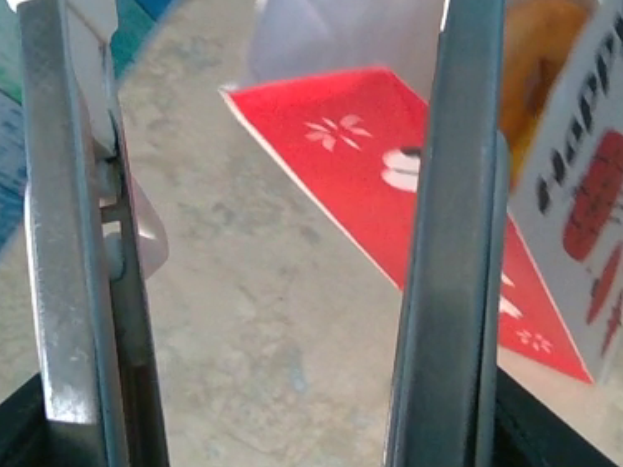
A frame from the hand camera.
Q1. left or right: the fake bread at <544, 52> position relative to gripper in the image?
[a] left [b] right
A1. [b]

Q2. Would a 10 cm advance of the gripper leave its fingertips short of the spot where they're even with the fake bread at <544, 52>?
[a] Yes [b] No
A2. [a]

